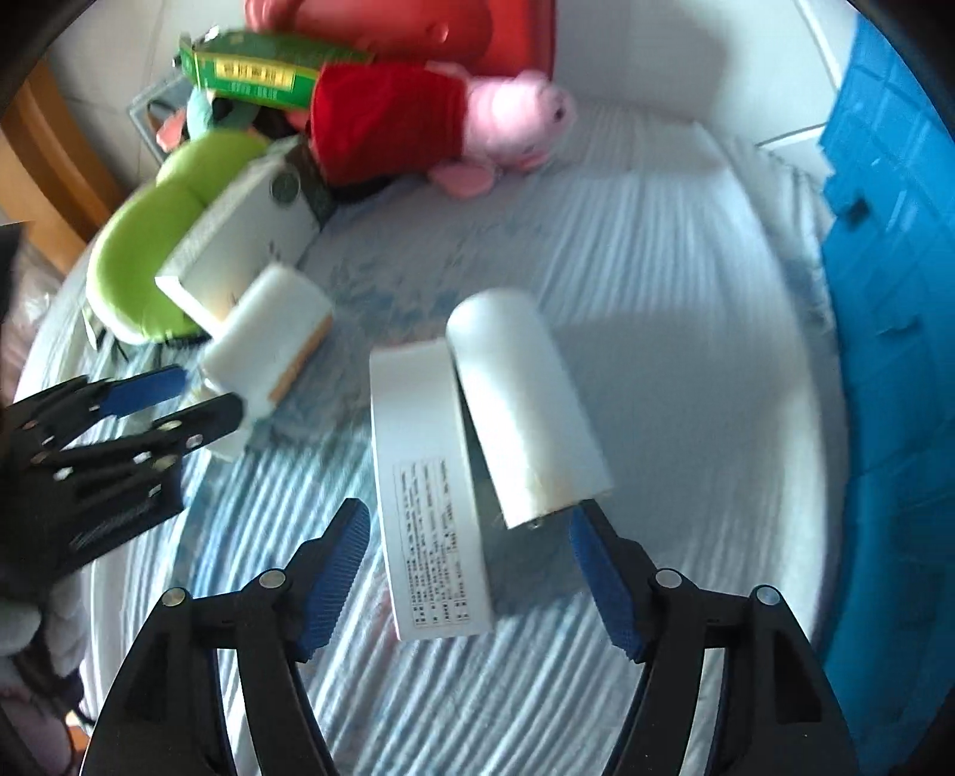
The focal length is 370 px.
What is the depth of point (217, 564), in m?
0.17
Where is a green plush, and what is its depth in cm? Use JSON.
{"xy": [207, 163], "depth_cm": 18.4}
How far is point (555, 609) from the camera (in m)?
0.16
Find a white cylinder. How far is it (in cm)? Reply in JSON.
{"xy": [538, 443], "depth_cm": 14.4}
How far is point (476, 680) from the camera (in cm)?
14.9
